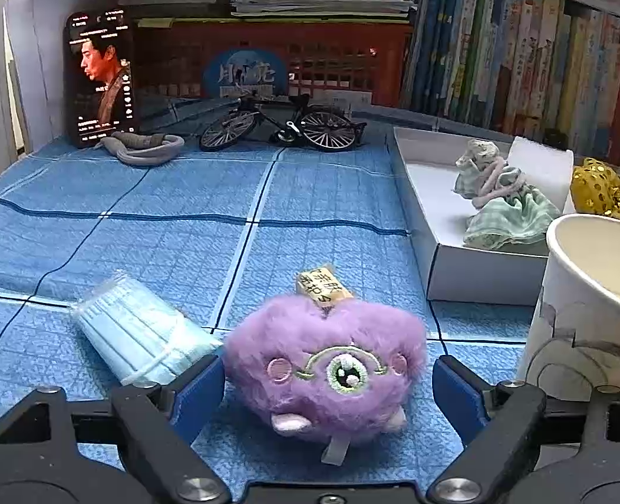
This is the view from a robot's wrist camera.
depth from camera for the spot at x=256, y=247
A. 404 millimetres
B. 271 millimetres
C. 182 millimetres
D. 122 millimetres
B
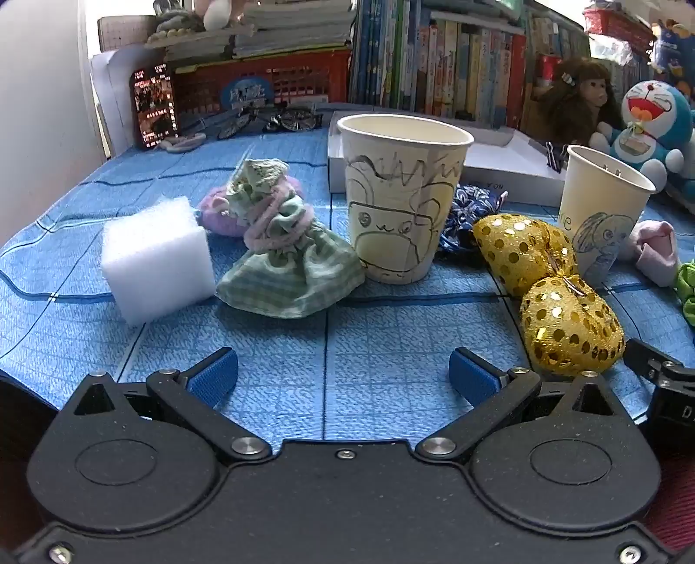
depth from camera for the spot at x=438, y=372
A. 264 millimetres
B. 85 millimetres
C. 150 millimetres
C
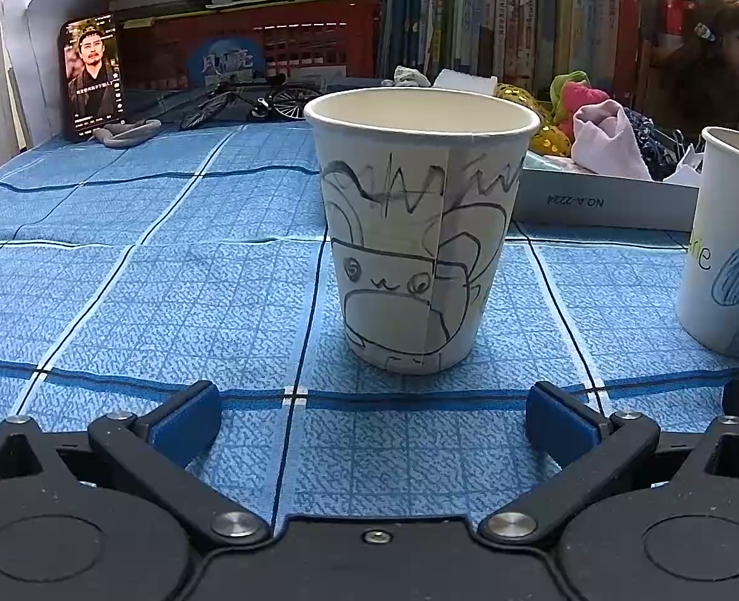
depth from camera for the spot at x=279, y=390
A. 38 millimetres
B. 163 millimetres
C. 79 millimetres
B
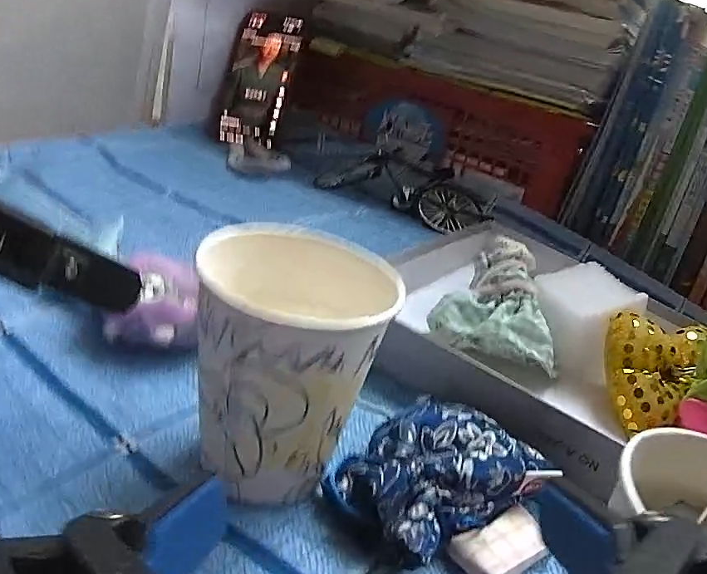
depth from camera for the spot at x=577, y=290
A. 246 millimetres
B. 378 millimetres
B
